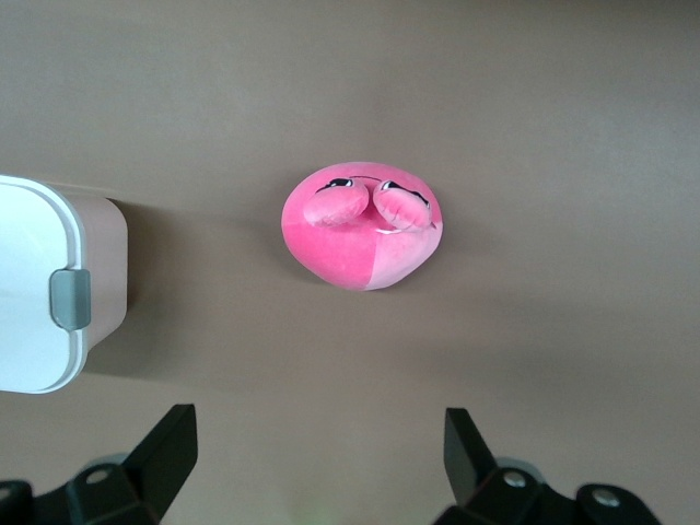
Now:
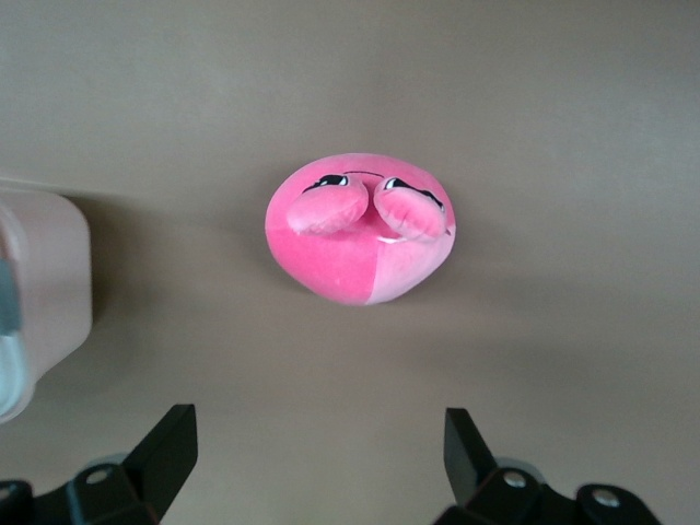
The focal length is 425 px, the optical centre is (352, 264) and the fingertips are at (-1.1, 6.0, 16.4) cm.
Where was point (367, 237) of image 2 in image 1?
[367, 229]
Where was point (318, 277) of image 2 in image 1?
[327, 264]
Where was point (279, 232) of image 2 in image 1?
[294, 227]
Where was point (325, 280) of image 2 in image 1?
[332, 266]
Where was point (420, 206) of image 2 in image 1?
[410, 202]
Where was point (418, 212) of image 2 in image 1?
[408, 207]
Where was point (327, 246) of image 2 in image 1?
[335, 237]
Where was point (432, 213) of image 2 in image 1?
[419, 209]
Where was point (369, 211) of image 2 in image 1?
[369, 207]
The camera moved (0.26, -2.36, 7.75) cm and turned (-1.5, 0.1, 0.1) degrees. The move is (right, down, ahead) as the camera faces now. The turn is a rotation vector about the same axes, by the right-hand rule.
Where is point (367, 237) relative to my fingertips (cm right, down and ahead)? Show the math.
In image 1: (367, 229)
Lens distortion: small
Corrected for the turn = (367, 229) rotated by (1.5, -0.1, -0.1) degrees = (366, 218)
Disparity in y = 218 - 237 = -19 px
Pixels from centre = 218 - 264 = -46 px
Depth = (focal length * move down - pixels from centre * move ahead) / disparity = (425 * (-2.36) - (-46) * 7.75) / (-19) = (-1003 - (-356.5)) / (-19) = -646.5 / (-19) = 34.0 cm
Right of the camera = (x - centre x) * depth / focal length = (367 - 352) * 34.0 / 425 = 1.2 cm
Down from the camera = (y - centre y) * depth / focal length = (237 - 264) * 34.0 / 425 = -2.2 cm
From the fingertips = (right, down, depth) - fingertips = (1.2, -2.2, 34.0) - (-1.1, 6.0, 16.4) = (2.3, -8.2, 17.6) cm
Between the fingers? no
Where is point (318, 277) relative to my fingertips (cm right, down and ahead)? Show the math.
In image 1: (327, 264)
Lens distortion: small
Corrected for the turn = (327, 264) rotated by (1.5, -0.1, -0.1) degrees = (326, 253)
Disparity in y = 253 - 277 = -24 px
Pixels from centre = 253 - 264 = -11 px
Depth = (focal length * move down - pixels from centre * move ahead) / disparity = (425 * (-2.36) - (-11) * 7.75) / (-24) = (-1003 - (-85.25)) / (-24) = -917.75 / (-24) = 38.2 cm
Right of the camera = (x - centre x) * depth / focal length = (318 - 352) * 38.2 / 425 = -3.1 cm
Down from the camera = (y - centre y) * depth / focal length = (277 - 264) * 38.2 / 425 = 1.2 cm
From the fingertips = (right, down, depth) - fingertips = (-3.1, 1.2, 38.2) - (-1.1, 6.0, 16.4) = (-2.0, -4.8, 21.8) cm
Between the fingers? no
